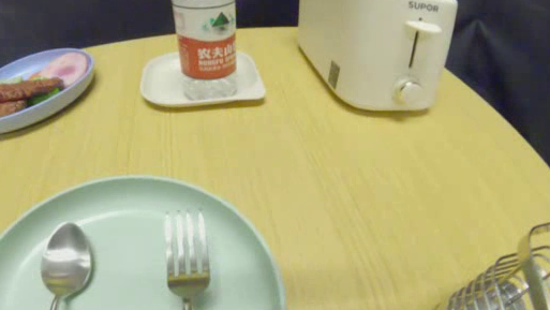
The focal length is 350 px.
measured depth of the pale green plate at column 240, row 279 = 20.4 cm.
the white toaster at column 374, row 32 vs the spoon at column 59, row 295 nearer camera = The spoon.
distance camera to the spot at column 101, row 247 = 21.3 cm.
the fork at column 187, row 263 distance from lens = 18.2 cm.
